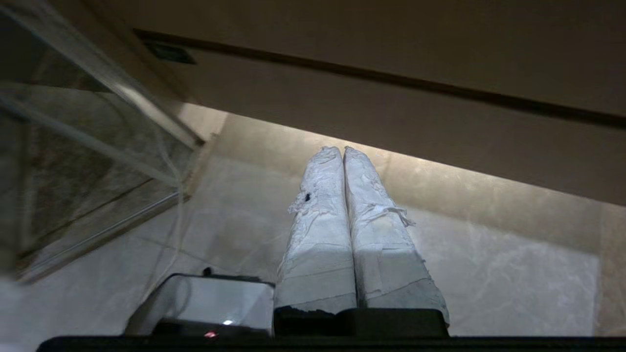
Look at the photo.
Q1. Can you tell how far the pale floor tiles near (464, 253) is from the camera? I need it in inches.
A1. about 31.6 in

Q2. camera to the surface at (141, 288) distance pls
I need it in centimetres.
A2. about 91.0 cm

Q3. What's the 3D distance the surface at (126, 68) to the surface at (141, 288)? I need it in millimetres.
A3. about 606 mm

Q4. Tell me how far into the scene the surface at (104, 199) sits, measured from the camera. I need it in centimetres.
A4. about 100.2 cm

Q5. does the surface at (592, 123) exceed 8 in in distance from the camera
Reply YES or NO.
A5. YES

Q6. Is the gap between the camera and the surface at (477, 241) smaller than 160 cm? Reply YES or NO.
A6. YES

